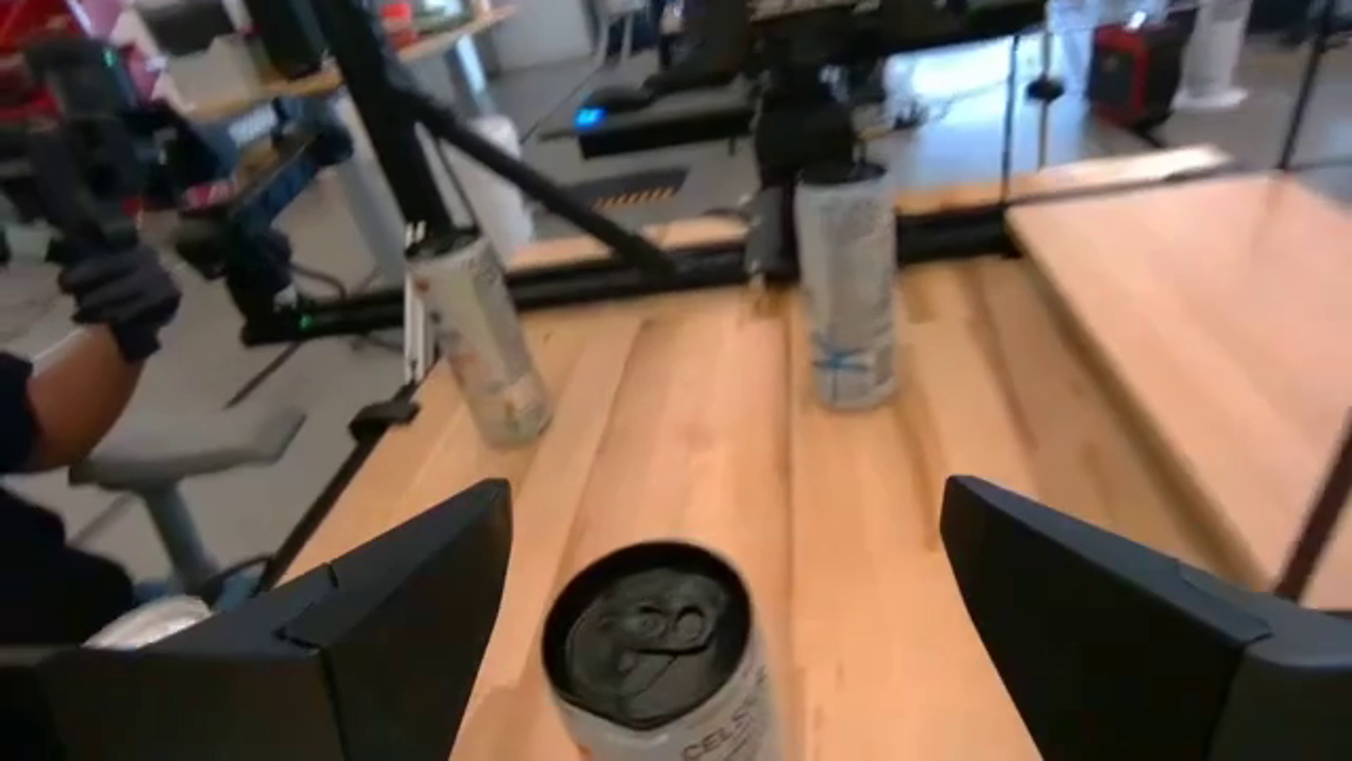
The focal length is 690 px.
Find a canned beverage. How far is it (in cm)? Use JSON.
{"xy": [457, 277], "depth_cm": 44.0}
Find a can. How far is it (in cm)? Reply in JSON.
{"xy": [649, 643], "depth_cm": 16.8}
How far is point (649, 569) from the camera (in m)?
0.187
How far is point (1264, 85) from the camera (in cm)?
305.1
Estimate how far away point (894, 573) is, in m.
0.355
